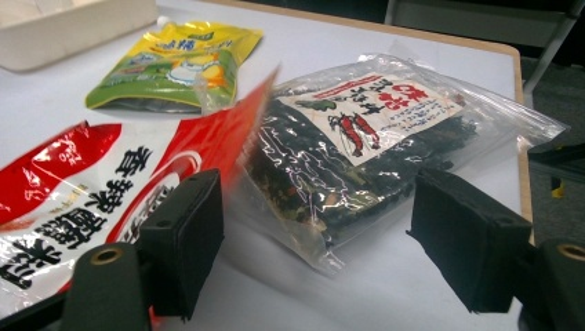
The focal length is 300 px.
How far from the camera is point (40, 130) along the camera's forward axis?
270 millimetres

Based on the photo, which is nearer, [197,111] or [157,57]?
[197,111]

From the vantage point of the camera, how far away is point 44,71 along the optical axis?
1.152 feet

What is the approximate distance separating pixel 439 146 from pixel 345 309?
5.17 inches

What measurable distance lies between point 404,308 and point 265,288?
7.6 centimetres

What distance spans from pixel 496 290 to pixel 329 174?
126mm

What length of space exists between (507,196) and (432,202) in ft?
0.557

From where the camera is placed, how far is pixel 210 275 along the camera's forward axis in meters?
0.171

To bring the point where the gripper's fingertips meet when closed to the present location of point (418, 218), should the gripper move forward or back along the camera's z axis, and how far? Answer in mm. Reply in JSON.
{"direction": "back", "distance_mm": 20}

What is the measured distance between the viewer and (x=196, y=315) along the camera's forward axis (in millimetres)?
156

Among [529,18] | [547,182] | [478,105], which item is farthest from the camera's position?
[529,18]

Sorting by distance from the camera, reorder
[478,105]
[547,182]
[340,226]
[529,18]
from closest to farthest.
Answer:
[340,226] < [478,105] < [547,182] < [529,18]

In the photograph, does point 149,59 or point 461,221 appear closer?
point 461,221

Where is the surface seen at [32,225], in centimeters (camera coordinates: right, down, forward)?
(-14.8, 3.4, 17.0)

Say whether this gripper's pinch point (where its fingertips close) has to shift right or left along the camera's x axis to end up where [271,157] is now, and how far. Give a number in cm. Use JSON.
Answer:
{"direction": "left", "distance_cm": 2.3}

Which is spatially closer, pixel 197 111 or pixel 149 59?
pixel 197 111

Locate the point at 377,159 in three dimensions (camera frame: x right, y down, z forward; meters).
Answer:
(0.057, -0.004, 0.200)

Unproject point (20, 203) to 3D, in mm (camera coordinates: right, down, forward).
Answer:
(-169, 24, 185)

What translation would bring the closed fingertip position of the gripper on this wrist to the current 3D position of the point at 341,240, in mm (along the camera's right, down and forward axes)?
(19, 36, 57)

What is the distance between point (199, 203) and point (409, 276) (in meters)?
0.142

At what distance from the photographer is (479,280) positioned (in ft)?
0.227

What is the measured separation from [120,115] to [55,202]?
12.4 centimetres

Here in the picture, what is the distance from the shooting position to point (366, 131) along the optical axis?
0.215m

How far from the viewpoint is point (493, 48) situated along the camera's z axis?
433 mm

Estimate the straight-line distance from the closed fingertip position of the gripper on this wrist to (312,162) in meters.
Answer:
0.085

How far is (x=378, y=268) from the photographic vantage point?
0.574 feet

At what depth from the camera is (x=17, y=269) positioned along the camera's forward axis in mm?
149
